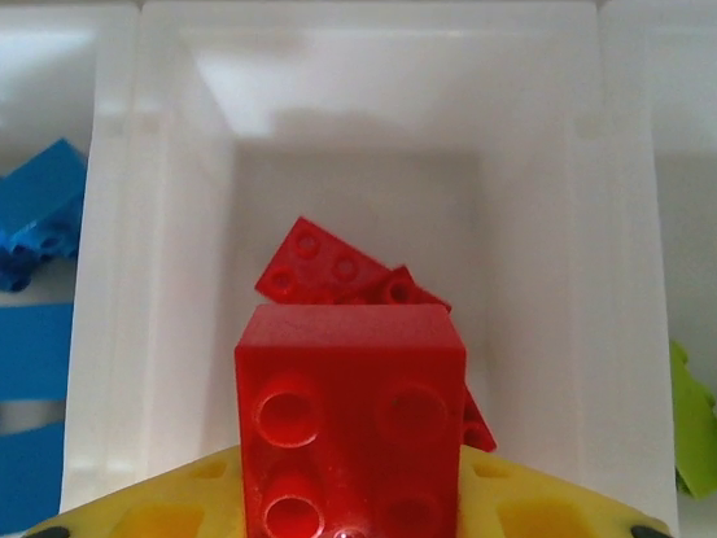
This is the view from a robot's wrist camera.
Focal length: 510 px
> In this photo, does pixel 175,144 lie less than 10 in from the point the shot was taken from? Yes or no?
yes
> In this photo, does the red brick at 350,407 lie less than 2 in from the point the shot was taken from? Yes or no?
no
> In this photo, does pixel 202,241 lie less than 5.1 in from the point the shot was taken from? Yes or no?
no
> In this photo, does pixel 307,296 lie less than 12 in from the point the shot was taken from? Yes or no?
yes
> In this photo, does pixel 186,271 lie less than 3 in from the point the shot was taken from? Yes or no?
no
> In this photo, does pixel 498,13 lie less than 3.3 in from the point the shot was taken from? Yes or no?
no
